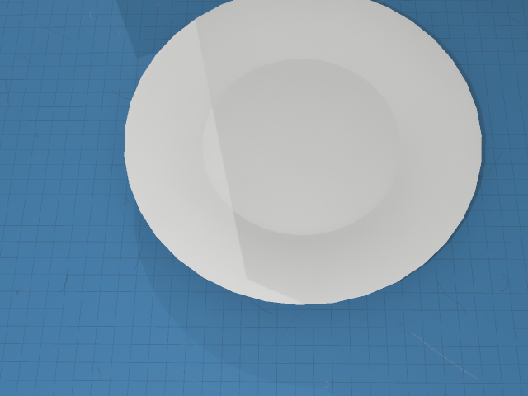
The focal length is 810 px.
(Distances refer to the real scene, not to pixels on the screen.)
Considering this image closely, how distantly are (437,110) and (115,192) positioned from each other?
19.5 centimetres

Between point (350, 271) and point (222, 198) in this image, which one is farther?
point (222, 198)

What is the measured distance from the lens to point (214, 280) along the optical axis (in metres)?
0.430

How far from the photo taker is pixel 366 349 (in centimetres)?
43.1

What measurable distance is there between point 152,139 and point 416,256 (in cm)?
16.5

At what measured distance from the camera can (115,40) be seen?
0.514m

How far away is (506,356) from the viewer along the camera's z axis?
1.402ft

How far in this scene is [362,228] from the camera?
17.76 inches

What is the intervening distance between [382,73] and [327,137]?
0.177ft

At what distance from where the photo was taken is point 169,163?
46.5 centimetres

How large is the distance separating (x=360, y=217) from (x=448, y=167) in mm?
58

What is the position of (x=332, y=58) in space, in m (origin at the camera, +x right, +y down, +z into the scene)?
(0.043, -0.086, 0.499)

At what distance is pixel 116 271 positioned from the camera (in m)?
0.451

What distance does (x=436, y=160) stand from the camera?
462 mm

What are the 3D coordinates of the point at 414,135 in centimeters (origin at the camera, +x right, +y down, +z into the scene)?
(8.8, -3.7, 47.3)

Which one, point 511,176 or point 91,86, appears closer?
point 511,176

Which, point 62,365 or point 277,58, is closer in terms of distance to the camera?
point 62,365
